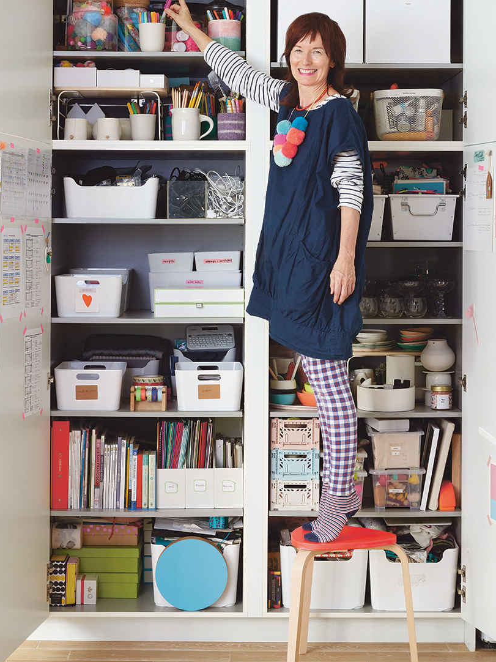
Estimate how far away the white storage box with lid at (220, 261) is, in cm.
262.3
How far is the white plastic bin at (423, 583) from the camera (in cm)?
250.0
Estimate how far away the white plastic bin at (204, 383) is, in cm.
252.3
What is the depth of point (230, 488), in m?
2.51
